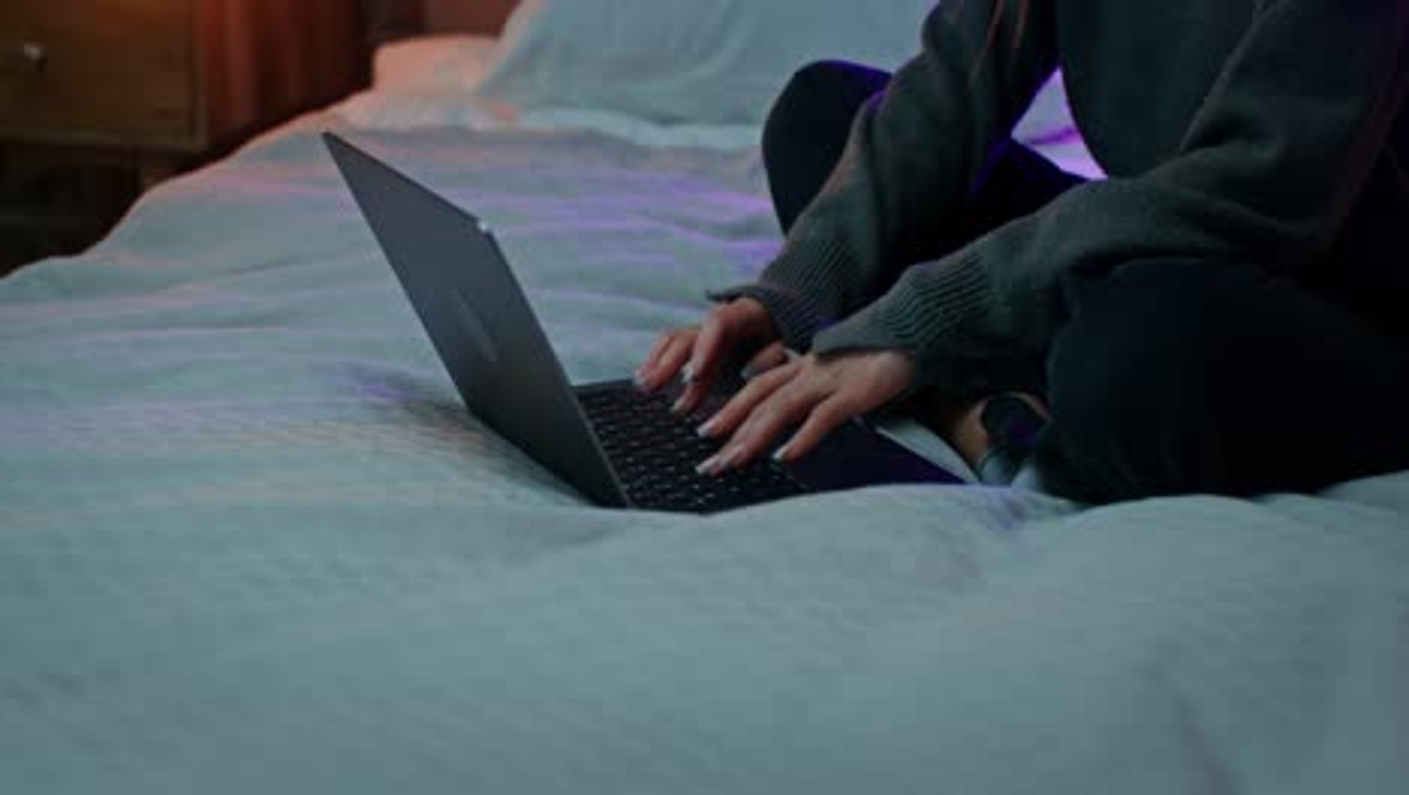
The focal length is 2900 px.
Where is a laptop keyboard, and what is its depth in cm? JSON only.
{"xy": [672, 456], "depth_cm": 192.8}
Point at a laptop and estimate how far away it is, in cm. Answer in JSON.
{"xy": [561, 411], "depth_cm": 178.0}
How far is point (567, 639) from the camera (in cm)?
154.5
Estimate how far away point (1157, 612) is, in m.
1.572
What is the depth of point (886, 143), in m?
2.337
